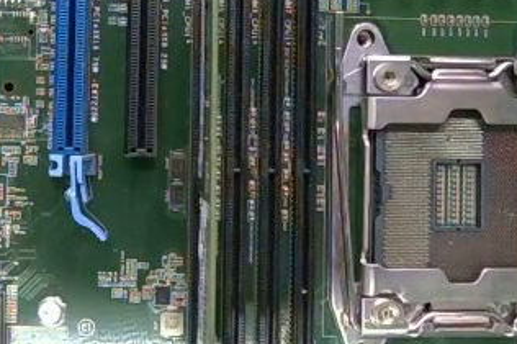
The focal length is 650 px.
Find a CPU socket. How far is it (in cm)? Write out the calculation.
Pixel: (460, 218)
Edge pixels: (464, 58), (464, 334)
Apparent size = 334 − 58 = 276 px
Real size ≈ 8.3 cm
Depth = focal length × real size ÷ apparent size = 650 × 8.3 ÷ 276 = 19.5 cm
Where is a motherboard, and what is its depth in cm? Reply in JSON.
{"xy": [107, 54], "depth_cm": 19.5}
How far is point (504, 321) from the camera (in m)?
0.192
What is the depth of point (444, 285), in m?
0.192
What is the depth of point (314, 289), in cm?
19.4
